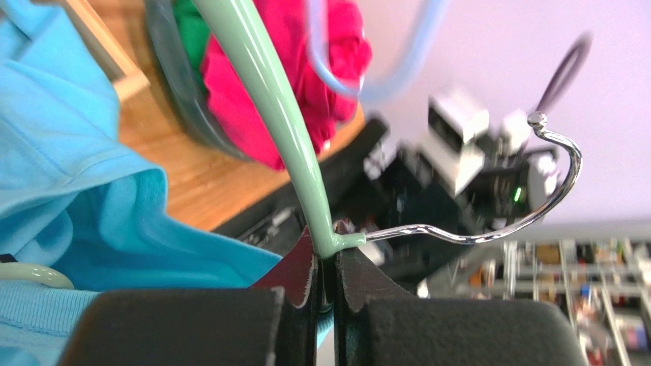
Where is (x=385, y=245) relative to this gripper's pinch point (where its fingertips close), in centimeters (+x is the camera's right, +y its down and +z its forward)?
(5.0, 3.4, 14.3)

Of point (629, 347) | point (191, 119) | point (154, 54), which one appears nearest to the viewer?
point (191, 119)

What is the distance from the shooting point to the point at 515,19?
635mm

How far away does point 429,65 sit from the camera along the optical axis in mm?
739

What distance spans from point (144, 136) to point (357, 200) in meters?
0.246

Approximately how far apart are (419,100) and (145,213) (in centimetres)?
68.0

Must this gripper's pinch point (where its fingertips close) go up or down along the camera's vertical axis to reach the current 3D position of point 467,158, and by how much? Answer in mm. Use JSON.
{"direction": "up", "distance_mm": 41}

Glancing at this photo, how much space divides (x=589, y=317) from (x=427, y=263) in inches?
190.94

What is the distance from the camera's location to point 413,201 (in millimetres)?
287

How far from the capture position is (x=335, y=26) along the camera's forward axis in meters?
0.329

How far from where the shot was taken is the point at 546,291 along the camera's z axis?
4.282m

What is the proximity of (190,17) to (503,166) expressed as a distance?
1.126ft

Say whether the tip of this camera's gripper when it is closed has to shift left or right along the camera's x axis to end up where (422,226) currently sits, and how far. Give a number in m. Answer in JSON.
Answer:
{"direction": "right", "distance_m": 0.076}

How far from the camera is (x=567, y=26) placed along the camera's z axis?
0.603m

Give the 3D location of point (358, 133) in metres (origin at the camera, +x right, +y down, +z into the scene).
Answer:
(0.026, -0.047, 0.297)

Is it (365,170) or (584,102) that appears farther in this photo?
(584,102)

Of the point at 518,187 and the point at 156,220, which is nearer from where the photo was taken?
the point at 156,220

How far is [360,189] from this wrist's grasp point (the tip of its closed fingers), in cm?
16.9

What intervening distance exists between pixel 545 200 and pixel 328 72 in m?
0.235

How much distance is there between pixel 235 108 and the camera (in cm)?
33.7

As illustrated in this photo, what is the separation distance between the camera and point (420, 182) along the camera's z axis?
282mm

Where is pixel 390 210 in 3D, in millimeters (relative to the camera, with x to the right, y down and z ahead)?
(56, 22, 303)

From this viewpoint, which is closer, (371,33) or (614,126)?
(614,126)

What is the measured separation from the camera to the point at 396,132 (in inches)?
32.92

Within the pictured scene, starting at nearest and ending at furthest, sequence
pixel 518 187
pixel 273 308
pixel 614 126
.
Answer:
pixel 273 308
pixel 518 187
pixel 614 126

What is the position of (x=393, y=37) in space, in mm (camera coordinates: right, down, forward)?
(145, -338, 747)

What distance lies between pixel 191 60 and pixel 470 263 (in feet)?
10.944
